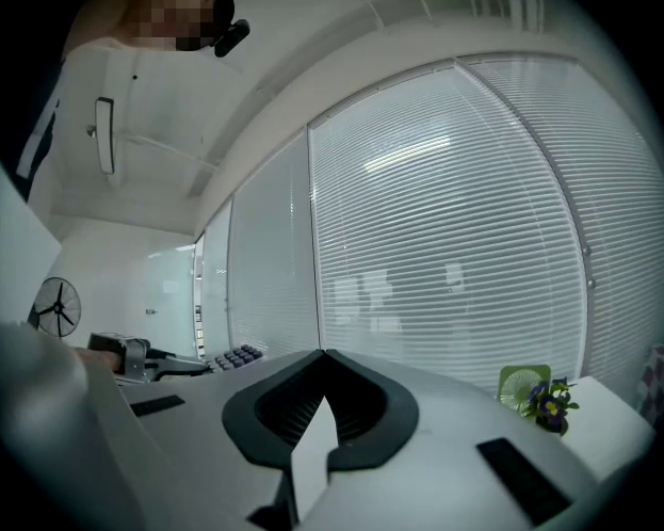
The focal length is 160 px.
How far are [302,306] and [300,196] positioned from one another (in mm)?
609

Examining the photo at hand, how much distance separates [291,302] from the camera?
82.4 centimetres

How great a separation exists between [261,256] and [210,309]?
115.8cm

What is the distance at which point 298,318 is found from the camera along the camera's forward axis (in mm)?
784

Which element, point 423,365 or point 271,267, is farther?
point 271,267

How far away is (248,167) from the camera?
129.8cm

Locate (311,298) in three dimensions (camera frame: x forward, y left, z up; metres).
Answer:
(0.754, 0.097, -0.155)

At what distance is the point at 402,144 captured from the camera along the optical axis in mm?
570

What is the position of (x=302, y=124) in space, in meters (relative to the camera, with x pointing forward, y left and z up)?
(0.946, 0.217, 1.032)

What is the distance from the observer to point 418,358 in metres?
0.473

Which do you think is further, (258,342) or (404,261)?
(258,342)

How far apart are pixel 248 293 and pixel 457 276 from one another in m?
1.189

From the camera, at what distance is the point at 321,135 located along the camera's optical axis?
2.776 ft

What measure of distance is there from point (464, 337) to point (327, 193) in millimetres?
823

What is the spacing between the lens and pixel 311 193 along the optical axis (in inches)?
32.66

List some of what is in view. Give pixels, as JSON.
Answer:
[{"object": "calculator", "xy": [235, 358]}]

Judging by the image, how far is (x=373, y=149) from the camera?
25.43 inches

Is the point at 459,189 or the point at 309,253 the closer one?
the point at 459,189
